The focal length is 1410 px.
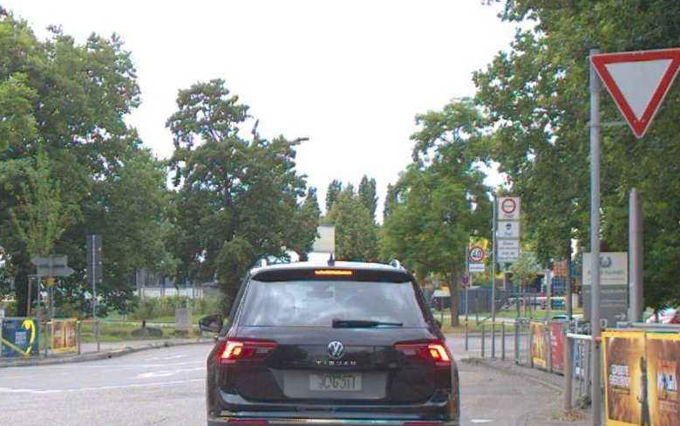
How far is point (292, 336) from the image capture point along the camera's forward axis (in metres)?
9.51

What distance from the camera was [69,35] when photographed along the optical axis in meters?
57.2

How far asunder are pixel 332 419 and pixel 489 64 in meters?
36.3

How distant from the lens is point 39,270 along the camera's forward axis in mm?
53693

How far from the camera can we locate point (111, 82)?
57372mm

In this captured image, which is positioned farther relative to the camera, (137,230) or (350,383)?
(137,230)

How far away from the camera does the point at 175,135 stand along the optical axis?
72247 millimetres

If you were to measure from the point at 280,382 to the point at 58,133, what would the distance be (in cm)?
4738

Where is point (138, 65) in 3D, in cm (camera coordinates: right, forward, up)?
(-839, 5842, 584)

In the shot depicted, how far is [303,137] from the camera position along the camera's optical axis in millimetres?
69923

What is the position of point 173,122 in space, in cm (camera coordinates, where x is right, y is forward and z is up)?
(-848, 7182, 444)

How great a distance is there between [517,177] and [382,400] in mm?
32918

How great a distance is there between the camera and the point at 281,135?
224 ft

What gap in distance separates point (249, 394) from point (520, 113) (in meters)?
28.4

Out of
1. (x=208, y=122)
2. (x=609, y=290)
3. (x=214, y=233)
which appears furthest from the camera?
(x=208, y=122)

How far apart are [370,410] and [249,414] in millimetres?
808

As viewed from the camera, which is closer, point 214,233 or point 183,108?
point 214,233

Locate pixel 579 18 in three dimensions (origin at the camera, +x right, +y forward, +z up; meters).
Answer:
(4.50, 27.74, 3.49)

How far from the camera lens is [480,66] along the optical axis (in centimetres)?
3795

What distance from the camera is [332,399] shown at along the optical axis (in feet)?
30.9

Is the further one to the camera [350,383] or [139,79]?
[139,79]

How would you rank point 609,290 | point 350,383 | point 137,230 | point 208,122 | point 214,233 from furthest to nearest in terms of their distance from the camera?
1. point 208,122
2. point 214,233
3. point 137,230
4. point 609,290
5. point 350,383

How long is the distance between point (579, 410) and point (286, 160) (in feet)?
177
